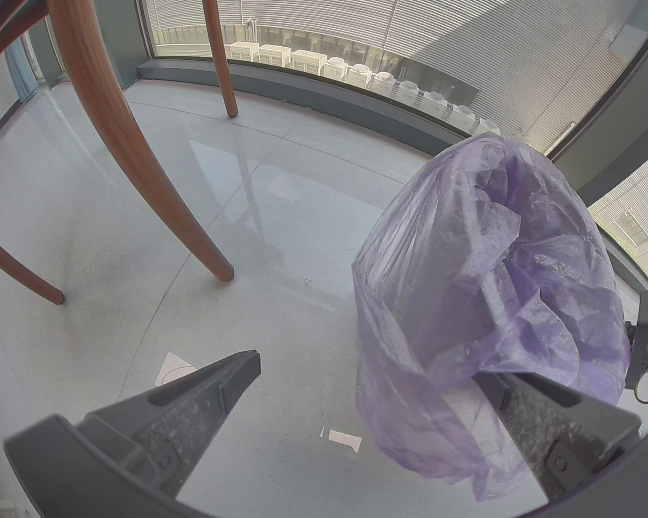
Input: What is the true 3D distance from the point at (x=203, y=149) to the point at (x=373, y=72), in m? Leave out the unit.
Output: 0.444
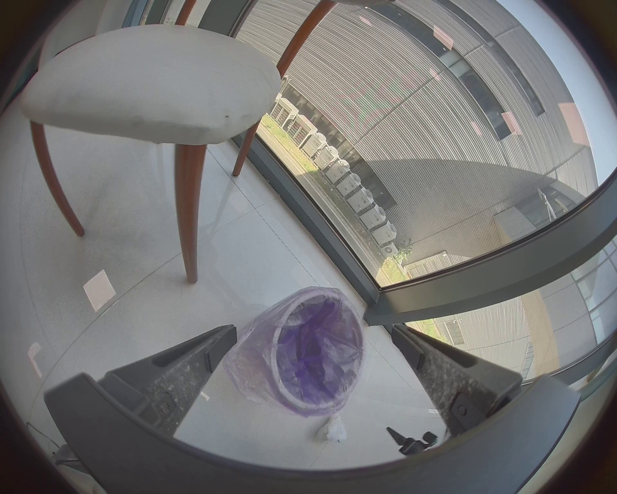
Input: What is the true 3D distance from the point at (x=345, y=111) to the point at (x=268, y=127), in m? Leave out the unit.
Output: 0.342
